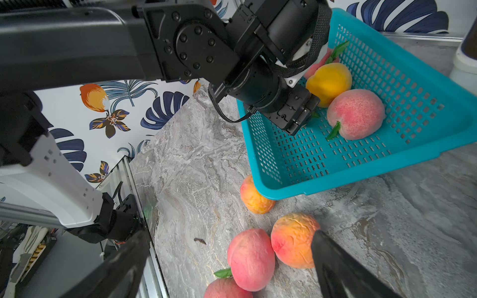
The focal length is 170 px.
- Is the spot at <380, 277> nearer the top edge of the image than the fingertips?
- No.
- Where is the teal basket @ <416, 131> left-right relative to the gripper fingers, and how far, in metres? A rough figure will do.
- Roughly 0.27 metres right.
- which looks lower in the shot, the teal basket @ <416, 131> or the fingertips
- In the shot, the fingertips appear lower than the teal basket @ <416, 131>.
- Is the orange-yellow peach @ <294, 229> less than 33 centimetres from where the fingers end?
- Yes
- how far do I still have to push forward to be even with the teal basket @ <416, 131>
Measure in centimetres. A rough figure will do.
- About 16 centimetres, forward only.
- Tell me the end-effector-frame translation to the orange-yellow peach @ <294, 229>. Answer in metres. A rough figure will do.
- The gripper should go 0.09 metres right, 0.11 metres down and 0.10 metres forward.
